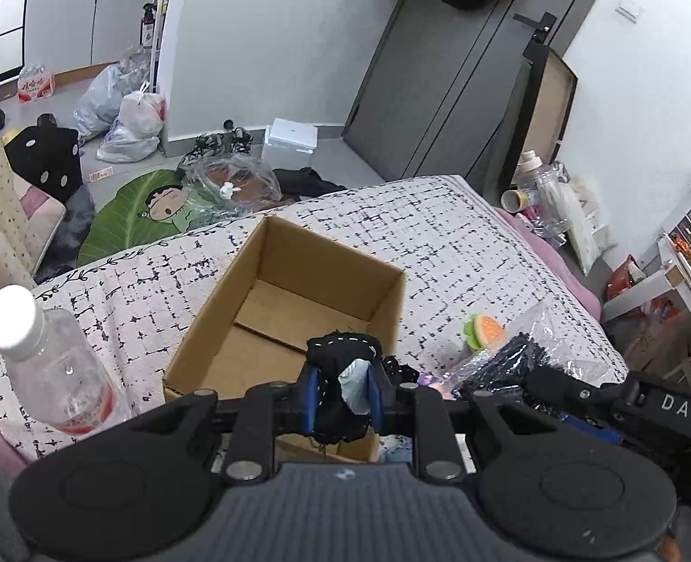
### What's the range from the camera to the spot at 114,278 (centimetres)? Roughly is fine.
31 cm.

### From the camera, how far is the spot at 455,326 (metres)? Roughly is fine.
0.45 m.

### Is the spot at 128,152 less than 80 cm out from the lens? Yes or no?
No.

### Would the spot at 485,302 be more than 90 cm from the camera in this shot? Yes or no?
No.

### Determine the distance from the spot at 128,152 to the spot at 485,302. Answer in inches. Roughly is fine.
51 in.

